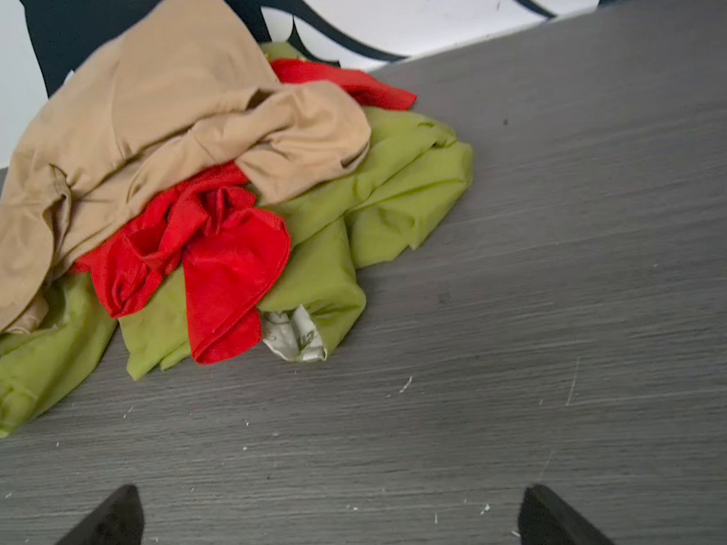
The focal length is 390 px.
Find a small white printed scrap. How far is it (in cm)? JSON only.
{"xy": [293, 339], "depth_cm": 25.5}
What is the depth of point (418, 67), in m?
0.387
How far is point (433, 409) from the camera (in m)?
0.226
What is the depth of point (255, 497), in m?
0.232
